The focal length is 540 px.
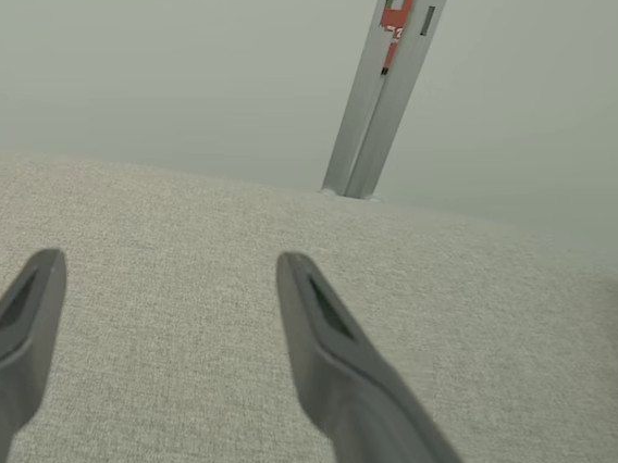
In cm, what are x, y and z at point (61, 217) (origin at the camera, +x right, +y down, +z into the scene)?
(-16.4, -1.0, 33.3)

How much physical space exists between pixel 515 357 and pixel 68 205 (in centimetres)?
28.9

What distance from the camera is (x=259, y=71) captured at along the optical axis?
708 mm

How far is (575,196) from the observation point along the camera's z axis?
34.13 inches

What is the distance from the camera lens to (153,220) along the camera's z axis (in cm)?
35.8

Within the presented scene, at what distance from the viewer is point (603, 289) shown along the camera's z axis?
0.43 m

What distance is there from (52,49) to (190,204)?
416 mm

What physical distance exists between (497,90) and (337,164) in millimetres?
214

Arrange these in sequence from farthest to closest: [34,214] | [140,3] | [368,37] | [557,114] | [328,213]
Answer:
1. [557,114]
2. [368,37]
3. [140,3]
4. [328,213]
5. [34,214]

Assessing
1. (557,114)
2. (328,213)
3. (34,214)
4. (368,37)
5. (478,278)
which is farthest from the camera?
(557,114)

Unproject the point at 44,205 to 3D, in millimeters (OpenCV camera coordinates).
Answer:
(-182, -19, 341)

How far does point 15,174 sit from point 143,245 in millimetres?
145

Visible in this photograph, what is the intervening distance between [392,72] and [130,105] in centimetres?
34.5

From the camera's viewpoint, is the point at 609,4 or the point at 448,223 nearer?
the point at 448,223

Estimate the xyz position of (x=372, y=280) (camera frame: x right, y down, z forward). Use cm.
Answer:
(3.8, 3.1, 35.9)

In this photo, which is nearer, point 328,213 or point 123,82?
point 328,213

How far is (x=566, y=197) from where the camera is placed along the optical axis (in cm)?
86.7

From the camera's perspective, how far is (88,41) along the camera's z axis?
648mm

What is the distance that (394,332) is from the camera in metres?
0.32

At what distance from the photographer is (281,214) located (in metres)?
0.41

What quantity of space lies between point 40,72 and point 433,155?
55.0 cm

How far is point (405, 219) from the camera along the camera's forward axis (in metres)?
0.46
